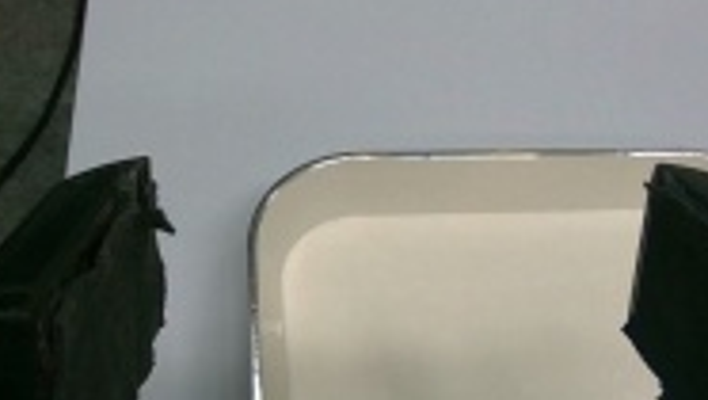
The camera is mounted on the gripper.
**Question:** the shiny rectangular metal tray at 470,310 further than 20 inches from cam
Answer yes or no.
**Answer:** No

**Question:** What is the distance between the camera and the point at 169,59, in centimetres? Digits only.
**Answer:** 25.8

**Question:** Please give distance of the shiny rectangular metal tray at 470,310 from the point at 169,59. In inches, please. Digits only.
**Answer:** 4.8

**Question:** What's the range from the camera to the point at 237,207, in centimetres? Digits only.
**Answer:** 22.6

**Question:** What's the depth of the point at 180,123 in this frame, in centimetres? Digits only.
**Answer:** 24.2

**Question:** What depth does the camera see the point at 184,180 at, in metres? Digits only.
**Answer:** 0.229

